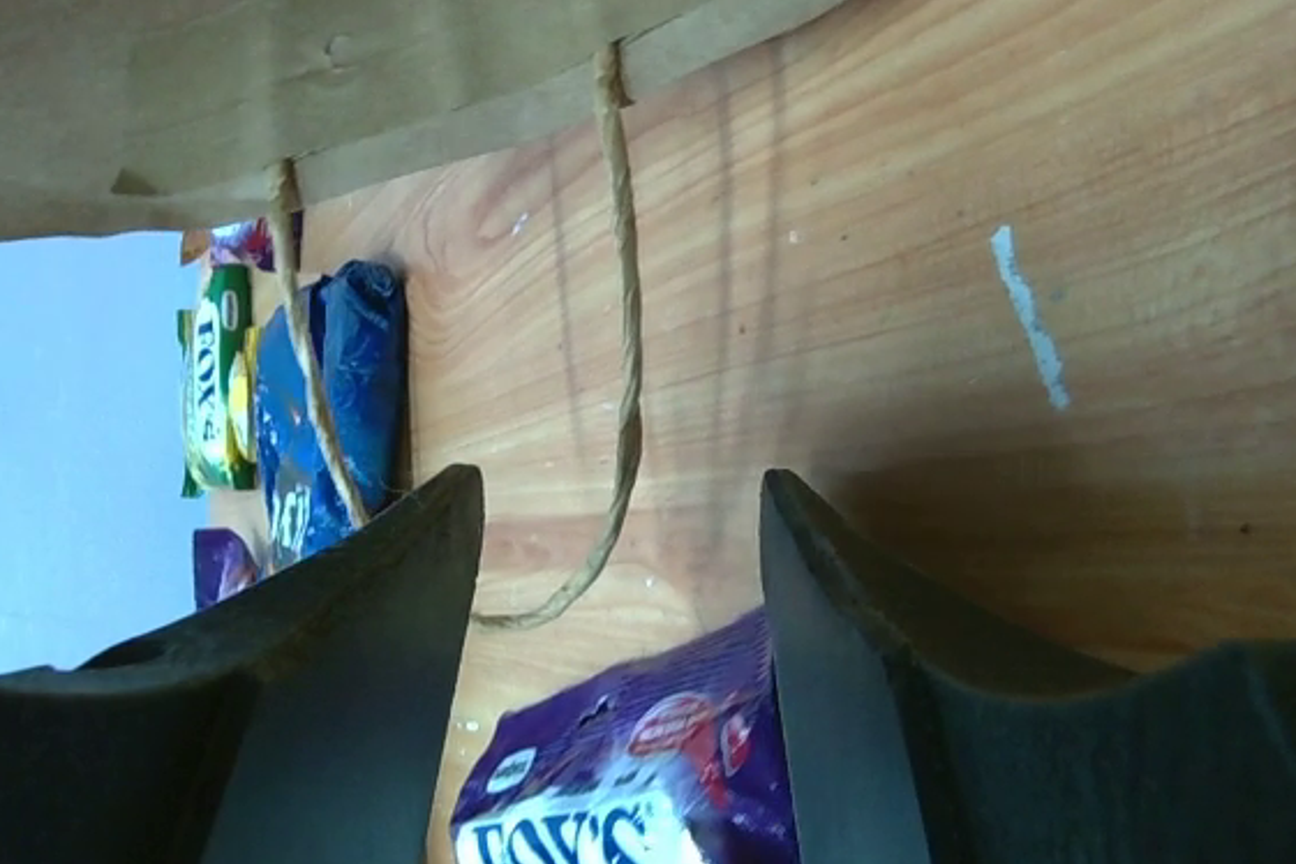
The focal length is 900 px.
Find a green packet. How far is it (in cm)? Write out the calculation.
Location: (213, 331)
Endpoints: (215, 269), (218, 486)
Span in the image = √((218 - 215)² + (486 - 269)²) = 217 px
Real span ≈ 13.4 cm
Depth = focal length · real span / span in the image = 900 · 13.4 / 217 = 55.6 cm
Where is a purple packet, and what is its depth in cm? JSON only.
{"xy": [624, 805], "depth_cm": 15.1}
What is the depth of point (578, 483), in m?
0.22
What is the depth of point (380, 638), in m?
0.09
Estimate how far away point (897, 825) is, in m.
0.07
